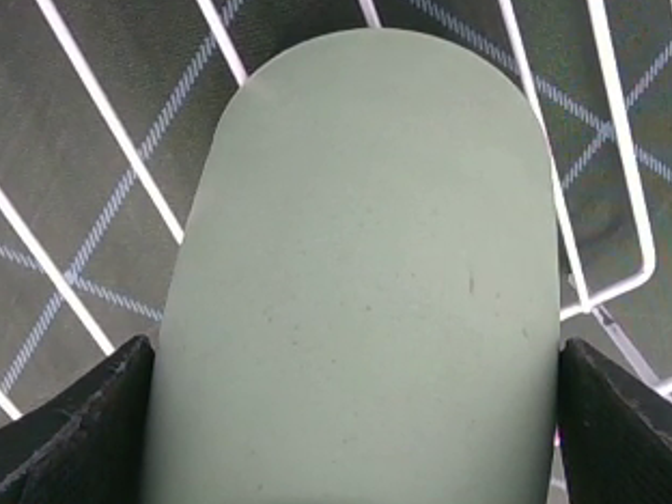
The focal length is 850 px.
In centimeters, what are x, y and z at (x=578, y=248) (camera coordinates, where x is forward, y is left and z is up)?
(24.9, -7.2, 0.1)

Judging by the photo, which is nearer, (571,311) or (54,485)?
(54,485)

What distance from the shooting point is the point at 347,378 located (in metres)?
0.11

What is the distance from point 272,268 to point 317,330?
0.045 ft

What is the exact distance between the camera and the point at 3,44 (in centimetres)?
19.6

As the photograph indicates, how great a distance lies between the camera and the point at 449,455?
0.11 meters

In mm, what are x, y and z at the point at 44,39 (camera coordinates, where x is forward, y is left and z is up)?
(197, 67, 49)

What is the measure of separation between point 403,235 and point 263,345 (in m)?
0.03

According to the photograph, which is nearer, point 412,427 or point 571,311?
point 412,427

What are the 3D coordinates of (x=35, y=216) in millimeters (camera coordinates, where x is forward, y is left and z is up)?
(217, 76, 9)

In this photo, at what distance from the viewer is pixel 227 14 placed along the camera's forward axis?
0.20 metres

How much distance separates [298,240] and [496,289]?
1.22 inches

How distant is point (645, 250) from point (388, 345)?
162 millimetres

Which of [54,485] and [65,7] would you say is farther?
[65,7]

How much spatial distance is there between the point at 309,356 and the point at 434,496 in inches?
0.98

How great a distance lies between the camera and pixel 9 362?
0.23 metres

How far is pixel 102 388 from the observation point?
12.3cm

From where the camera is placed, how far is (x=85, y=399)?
118 millimetres

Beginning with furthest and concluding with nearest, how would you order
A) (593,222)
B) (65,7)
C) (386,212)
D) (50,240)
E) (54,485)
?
1. (593,222)
2. (50,240)
3. (65,7)
4. (386,212)
5. (54,485)

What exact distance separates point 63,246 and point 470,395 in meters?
0.14

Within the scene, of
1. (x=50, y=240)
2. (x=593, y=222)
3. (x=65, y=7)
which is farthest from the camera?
(x=593, y=222)

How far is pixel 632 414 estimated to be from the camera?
4.31 inches

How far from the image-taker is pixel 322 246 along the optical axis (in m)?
0.12
